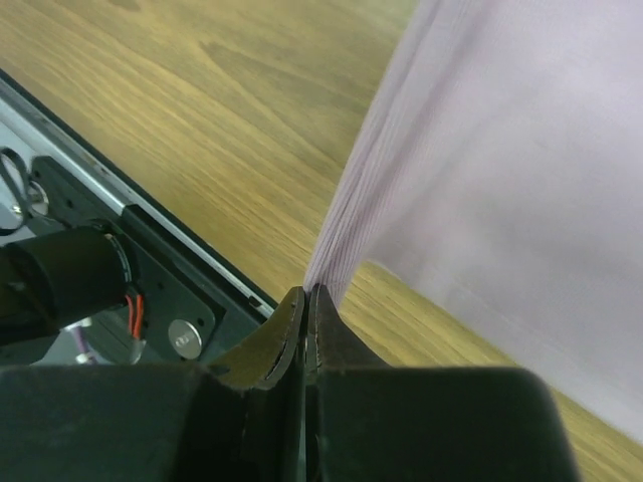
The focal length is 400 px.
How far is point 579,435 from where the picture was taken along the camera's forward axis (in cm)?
18.7

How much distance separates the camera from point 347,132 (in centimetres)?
19.7

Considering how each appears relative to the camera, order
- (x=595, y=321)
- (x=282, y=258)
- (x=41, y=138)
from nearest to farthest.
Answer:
(x=595, y=321) < (x=282, y=258) < (x=41, y=138)

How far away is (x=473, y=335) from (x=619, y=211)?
83 millimetres

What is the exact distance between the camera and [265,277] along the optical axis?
24.4 centimetres

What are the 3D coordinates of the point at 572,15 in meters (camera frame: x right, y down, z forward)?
(0.092, -0.084, 0.145)

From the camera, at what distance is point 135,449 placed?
0.030m

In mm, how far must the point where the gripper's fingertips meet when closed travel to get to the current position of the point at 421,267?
72

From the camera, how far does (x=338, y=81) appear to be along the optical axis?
0.192 metres

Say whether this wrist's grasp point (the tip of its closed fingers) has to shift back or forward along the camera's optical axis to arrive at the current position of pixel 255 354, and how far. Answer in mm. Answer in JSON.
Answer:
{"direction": "back", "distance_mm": 67}

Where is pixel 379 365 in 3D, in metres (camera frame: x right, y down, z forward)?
(0.011, 0.025, 0.081)

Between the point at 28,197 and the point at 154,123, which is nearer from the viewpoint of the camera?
the point at 154,123

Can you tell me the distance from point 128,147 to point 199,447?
27.4 cm

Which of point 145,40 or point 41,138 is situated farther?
point 41,138

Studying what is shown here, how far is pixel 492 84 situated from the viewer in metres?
0.161

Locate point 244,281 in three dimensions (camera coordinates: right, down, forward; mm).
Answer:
(-50, 24, 255)

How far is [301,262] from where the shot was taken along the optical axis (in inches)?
9.03

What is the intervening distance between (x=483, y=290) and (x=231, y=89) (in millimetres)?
169

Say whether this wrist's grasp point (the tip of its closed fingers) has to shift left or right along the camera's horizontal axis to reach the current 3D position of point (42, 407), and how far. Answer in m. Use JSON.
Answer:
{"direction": "left", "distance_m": 0.018}

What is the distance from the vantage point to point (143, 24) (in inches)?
9.20

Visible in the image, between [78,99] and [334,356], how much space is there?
287 millimetres

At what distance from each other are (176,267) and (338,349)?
21.3cm

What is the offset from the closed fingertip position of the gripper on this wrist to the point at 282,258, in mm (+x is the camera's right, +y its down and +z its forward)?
(-19, -11, 85)

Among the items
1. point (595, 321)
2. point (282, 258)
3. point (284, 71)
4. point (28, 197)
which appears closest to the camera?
point (595, 321)

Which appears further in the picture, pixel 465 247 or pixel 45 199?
pixel 45 199

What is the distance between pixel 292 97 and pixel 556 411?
0.648 ft

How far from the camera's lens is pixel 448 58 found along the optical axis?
16.4cm
